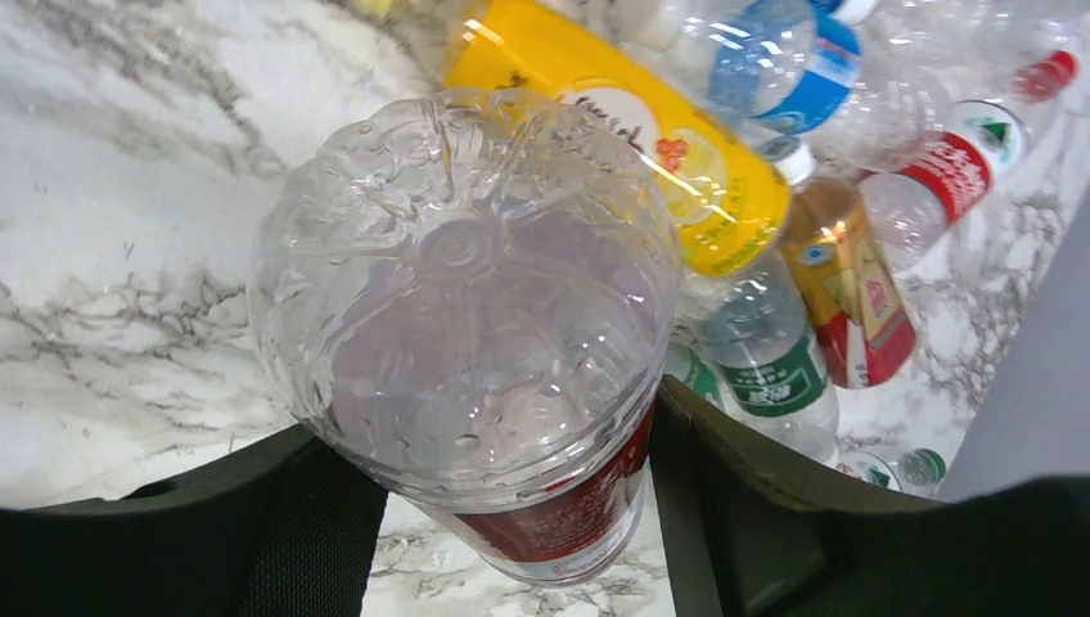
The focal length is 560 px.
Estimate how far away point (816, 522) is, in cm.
5.8
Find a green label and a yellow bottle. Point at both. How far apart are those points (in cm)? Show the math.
Green label: pixel (778, 386), depth ≈ 33.6 cm
Yellow bottle: pixel (516, 48), depth ≈ 20.8 cm
Offset across the image ≈ 20.8 cm
Depth offset = 33.6 − 20.8 = 12.8 cm
Total distance = √(offset across the image² + depth offset²) = √(20.8² + 12.8²) = 24.4 cm
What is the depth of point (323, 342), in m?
0.090
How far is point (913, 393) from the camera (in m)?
0.534
